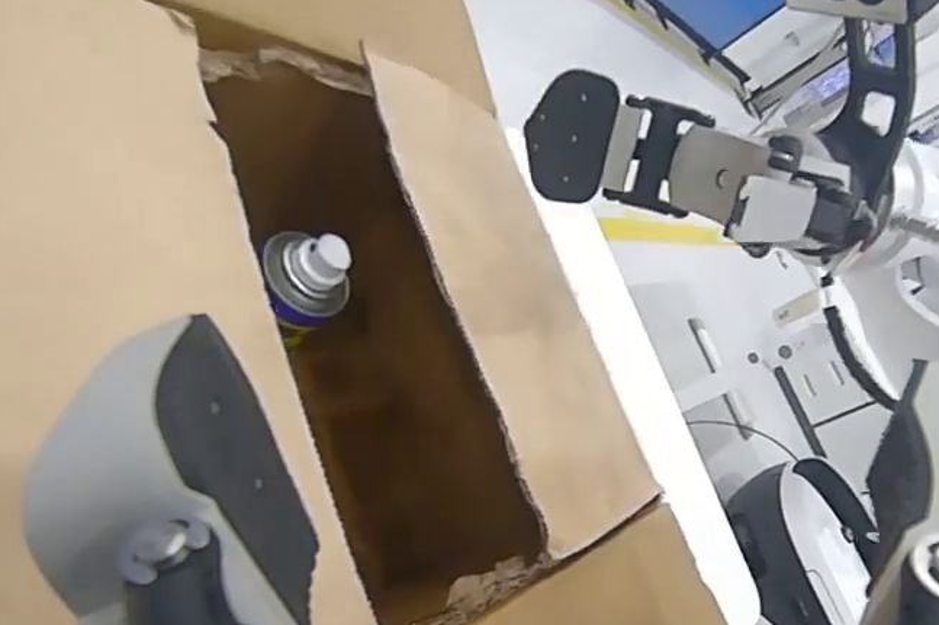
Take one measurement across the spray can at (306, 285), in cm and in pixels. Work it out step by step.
Actual size ≈ 4.4 cm
Opposite edges: (306, 234), (306, 334)
Apparent size = 334 − 234 = 100 px
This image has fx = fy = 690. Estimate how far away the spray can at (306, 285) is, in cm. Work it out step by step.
Depth = focal length × actual size ÷ apparent size = 690 × 4.4 ÷ 100 = 30.4 cm
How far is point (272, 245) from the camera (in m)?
0.303
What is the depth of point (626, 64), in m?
3.391
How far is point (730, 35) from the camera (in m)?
4.512
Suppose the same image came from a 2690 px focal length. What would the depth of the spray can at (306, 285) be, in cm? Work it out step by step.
Depth = focal length × actual size ÷ apparent size = 2690 × 4.4 ÷ 100 = 118.4 cm
